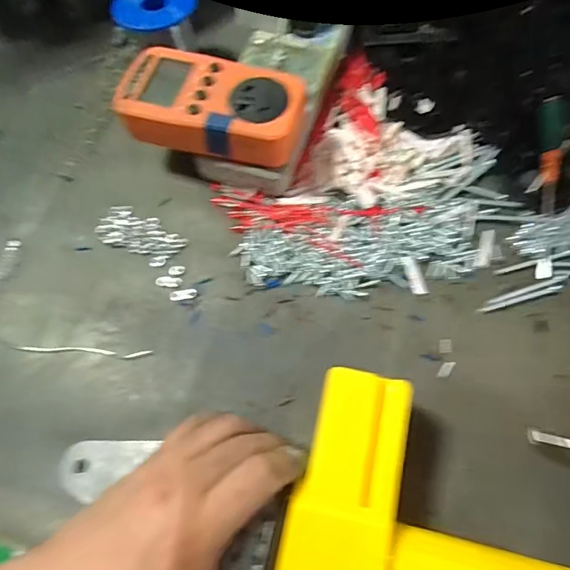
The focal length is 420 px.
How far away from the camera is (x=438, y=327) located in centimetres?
28.8

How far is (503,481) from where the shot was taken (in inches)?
9.63

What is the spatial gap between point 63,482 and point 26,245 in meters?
0.18

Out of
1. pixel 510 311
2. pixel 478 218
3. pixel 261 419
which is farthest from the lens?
pixel 478 218

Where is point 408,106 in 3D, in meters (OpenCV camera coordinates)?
(0.112, -0.161, 0.377)

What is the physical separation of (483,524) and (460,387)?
7.7cm

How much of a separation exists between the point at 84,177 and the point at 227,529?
305mm

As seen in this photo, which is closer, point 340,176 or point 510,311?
point 510,311

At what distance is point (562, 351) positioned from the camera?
11.04 inches

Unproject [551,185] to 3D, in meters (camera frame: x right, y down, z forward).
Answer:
(0.204, -0.076, 0.320)

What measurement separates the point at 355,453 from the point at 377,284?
0.424 ft

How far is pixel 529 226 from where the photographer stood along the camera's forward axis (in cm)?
31.6

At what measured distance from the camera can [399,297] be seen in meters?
0.30

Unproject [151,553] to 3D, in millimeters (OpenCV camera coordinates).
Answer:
(-57, 115, 178)

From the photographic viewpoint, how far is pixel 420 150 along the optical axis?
0.35 m

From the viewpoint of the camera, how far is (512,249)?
1.022ft

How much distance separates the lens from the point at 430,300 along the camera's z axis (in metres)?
0.30

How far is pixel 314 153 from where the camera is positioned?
1.126ft

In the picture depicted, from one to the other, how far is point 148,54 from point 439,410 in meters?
0.33

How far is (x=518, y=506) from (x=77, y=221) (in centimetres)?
36.6

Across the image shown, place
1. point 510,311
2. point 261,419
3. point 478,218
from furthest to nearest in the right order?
1. point 478,218
2. point 510,311
3. point 261,419

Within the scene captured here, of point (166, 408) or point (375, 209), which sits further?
point (375, 209)
